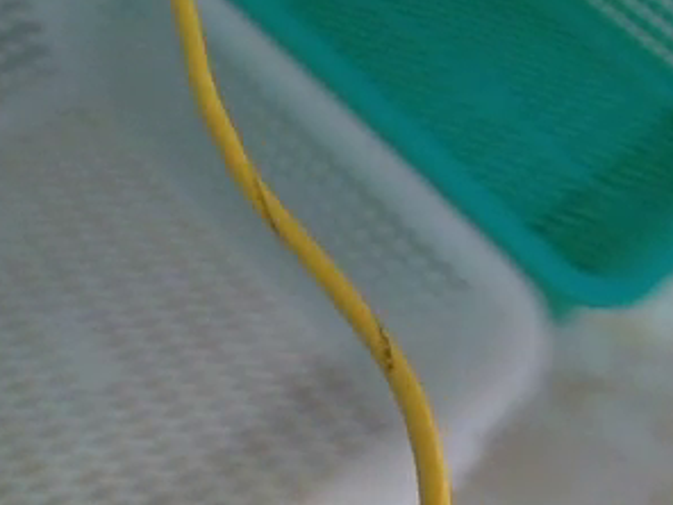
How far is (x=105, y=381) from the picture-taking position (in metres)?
0.423

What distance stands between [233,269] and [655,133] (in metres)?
0.264

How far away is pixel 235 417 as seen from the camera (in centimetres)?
41.4

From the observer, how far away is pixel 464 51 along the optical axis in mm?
553

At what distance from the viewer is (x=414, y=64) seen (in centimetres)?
54.5

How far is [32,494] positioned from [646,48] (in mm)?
429

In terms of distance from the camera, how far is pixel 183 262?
0.459 meters

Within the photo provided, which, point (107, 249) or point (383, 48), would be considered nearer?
point (107, 249)

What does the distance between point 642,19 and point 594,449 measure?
0.282 meters

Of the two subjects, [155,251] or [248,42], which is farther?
[155,251]

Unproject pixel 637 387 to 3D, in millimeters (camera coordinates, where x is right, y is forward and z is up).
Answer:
(151, 435, -68)

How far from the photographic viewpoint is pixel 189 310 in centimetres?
44.4

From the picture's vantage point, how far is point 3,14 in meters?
0.474

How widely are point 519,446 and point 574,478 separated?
0.029m

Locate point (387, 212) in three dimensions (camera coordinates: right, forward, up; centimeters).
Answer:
(2.3, 38.5, 1.7)

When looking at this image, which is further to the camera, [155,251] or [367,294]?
[155,251]

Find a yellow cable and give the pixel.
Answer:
(378, 353)

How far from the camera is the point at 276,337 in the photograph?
1.433ft
